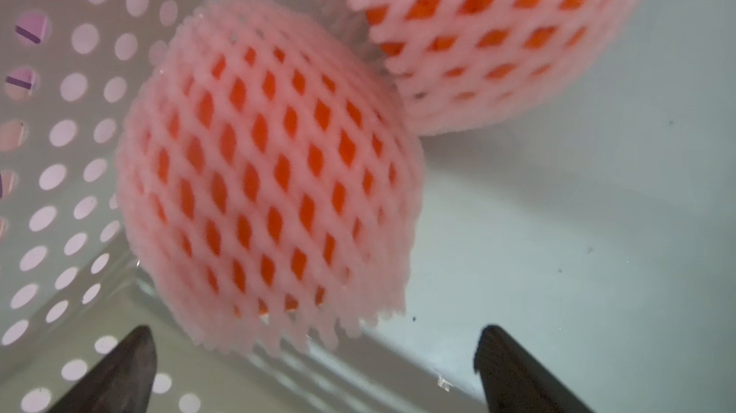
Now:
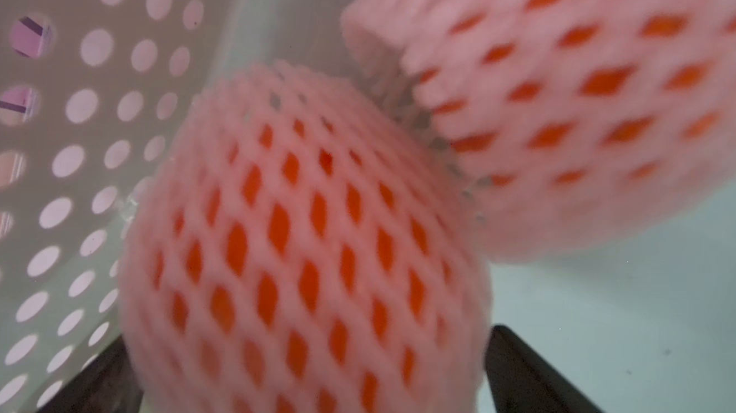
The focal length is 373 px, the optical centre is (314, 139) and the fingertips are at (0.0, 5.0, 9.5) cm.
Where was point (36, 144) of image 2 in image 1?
[47, 66]
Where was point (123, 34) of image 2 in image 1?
out of view
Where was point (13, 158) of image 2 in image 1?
[30, 74]
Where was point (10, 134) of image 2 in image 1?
[27, 52]
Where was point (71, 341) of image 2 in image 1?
[76, 263]
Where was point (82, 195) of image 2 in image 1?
[86, 122]
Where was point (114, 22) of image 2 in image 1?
out of view
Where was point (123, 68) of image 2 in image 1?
[119, 10]
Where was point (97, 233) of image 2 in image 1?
[99, 161]
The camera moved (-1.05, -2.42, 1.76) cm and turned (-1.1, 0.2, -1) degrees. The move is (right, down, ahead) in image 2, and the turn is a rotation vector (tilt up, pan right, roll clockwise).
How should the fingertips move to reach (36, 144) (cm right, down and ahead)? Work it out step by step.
Same point in image 1: (47, 66)
Lens distortion: small
With the camera's turn undone = (47, 66) rotated by (1.1, -0.2, 1) degrees = (45, 54)
Parallax in y = 54 - 144 = -90 px
Pixels from centre = 54 - 139 = -85 px
Depth = (focal length * move down - pixels from centre * move ahead) / parallax = (373 * (-2.42) - (-85) * 1.76) / (-90) = (-902.66 - (-149.6)) / (-90) = -753.06 / (-90) = 8.4 cm
Right of the camera = (x - centre x) * depth / focal length = (36 - 314) * 8.4 / 373 = -6.3 cm
Down from the camera = (y - centre y) * depth / focal length = (144 - 139) * 8.4 / 373 = 0.1 cm
Offset = (right, down, depth) - fingertips = (-6.3, 0.1, 8.4) - (0.0, 5.0, 9.5) = (-6.3, -4.9, -1.1) cm
Would the fingertips close on that exact spot? no
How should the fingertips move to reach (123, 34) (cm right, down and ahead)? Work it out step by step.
Same point in image 1: out of view, so can't triangulate
Estimated depth ≈ 9.8 cm
Right of the camera ≈ -5.0 cm
Down from the camera ≈ -2.6 cm
Offset = (right, down, depth) - fingertips = (-5.0, -2.6, 9.8) - (0.0, 5.0, 9.5) = (-5.0, -7.6, 0.3) cm
Would the fingertips close on that exact spot? no
